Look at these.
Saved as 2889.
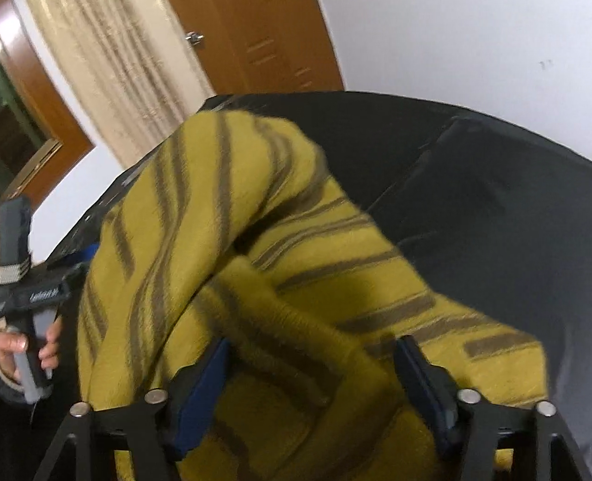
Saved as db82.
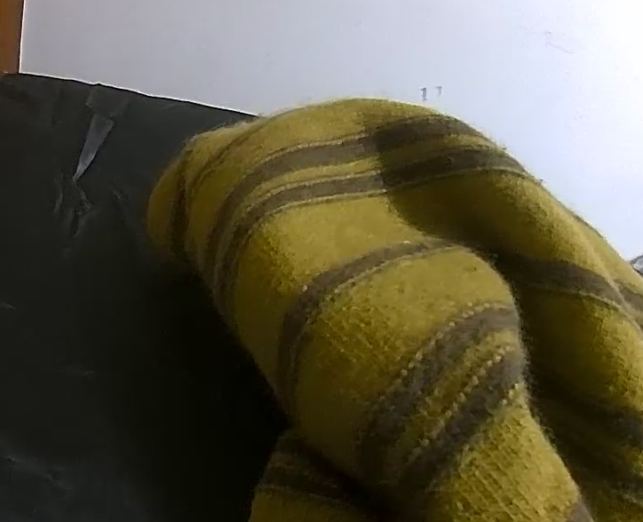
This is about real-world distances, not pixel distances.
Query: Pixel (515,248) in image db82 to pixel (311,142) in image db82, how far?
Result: Roughly 3.0 in.
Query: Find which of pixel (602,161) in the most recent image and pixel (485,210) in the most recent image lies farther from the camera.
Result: Pixel (602,161) in the most recent image.
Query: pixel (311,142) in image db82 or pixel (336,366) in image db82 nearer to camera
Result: Pixel (336,366) in image db82.
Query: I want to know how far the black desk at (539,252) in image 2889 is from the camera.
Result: Roughly 5.8 in.
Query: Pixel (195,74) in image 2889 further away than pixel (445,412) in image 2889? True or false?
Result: True.
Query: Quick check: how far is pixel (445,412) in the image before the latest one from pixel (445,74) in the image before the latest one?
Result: Roughly 67.1 in.
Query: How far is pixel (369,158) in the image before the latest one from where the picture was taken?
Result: Roughly 10.4 in.
